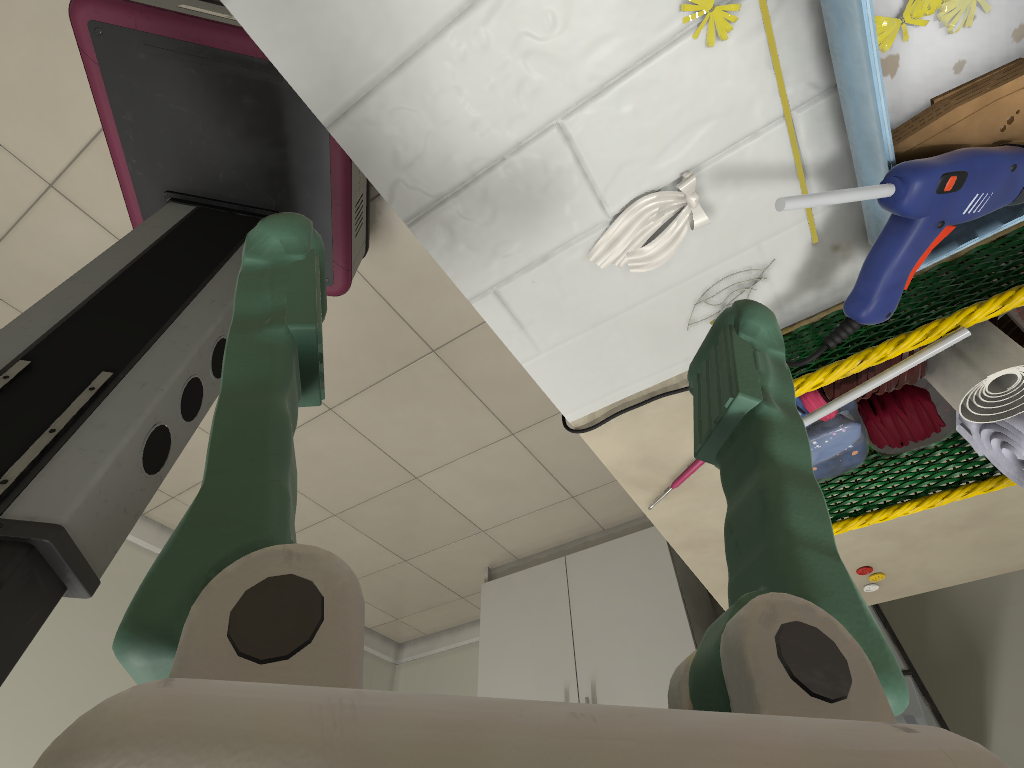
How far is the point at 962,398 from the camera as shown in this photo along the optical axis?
0.35 metres

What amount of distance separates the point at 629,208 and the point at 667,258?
4.9 cm

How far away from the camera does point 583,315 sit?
1.360 feet

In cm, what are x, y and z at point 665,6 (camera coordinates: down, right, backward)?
(-21.2, 8.6, -27.9)

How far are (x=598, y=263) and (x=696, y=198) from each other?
3.14 inches

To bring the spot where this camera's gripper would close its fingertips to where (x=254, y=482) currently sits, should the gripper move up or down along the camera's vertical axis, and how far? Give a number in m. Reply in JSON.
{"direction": "down", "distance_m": 0.035}

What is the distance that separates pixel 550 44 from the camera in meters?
0.29

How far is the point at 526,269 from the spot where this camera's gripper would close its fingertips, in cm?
26.3

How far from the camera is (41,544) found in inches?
15.98

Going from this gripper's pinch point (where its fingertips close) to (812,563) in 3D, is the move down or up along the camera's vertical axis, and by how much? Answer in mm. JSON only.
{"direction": "down", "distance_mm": 49}

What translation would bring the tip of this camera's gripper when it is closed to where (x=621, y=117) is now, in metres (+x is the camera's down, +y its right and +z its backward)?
(-0.148, 0.066, -0.182)

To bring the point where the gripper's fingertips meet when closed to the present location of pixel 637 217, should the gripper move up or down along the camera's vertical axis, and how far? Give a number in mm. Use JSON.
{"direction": "up", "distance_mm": 97}

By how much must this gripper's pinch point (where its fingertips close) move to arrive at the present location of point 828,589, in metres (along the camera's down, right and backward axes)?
(0.052, 0.044, 0.060)

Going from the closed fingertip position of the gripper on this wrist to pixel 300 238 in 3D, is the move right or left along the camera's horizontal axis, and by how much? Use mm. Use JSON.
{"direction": "left", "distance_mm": 49}

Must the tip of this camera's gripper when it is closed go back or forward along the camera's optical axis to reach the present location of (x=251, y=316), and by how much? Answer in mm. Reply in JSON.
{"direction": "back", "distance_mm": 40}

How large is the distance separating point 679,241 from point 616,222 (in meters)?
0.05

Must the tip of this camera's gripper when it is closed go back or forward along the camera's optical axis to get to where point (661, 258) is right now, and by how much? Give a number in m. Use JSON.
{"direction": "forward", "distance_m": 0.239}

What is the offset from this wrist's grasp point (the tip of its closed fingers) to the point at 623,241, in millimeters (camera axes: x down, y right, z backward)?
(-84, 79, -232)

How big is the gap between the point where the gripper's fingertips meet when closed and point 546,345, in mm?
302

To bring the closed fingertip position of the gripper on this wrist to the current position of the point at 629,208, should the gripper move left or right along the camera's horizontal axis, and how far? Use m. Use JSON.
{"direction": "right", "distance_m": 0.079}
